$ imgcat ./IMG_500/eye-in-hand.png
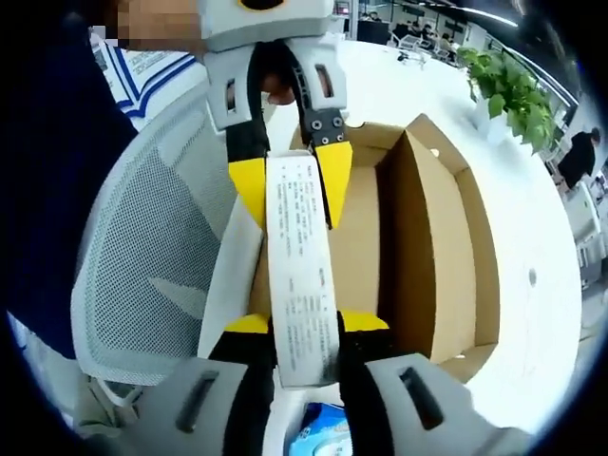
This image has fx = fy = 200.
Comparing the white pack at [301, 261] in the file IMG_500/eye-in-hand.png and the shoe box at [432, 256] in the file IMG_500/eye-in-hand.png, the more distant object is the shoe box.
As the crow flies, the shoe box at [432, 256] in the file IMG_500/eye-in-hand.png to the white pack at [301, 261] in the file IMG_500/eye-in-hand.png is 5.4 inches.
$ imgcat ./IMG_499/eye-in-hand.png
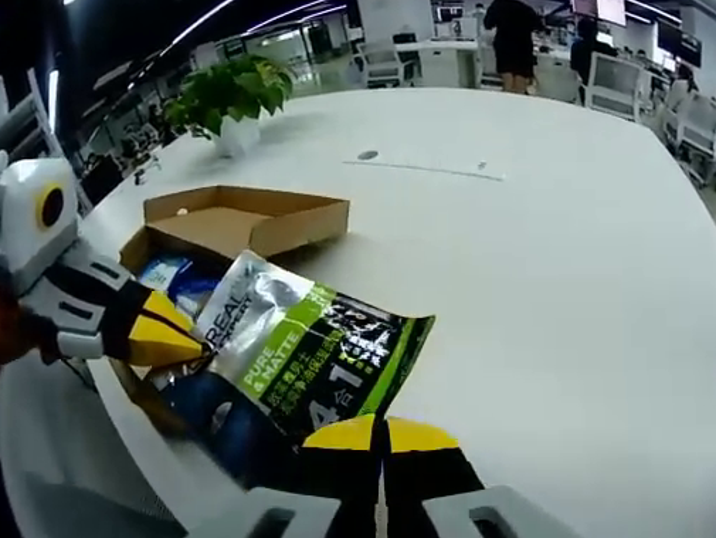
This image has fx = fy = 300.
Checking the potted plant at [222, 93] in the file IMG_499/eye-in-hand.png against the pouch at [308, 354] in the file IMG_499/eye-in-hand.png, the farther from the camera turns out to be the potted plant.
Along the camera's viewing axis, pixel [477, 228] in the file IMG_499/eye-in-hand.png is 13.2 inches out.
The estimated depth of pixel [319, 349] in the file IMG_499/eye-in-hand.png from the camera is 5.8 inches.
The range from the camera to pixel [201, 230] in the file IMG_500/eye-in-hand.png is 10.5 inches.
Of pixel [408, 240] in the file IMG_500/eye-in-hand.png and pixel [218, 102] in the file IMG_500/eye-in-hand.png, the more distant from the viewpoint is pixel [408, 240] in the file IMG_500/eye-in-hand.png.
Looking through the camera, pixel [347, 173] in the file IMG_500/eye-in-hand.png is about 4.1 inches away.
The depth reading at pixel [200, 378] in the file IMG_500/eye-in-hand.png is 1.7 inches.
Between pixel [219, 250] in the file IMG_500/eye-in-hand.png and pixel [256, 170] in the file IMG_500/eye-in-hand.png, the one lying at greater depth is pixel [219, 250] in the file IMG_500/eye-in-hand.png.
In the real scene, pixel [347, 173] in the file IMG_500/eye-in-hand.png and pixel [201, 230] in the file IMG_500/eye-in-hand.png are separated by 9.4 inches, point to point.
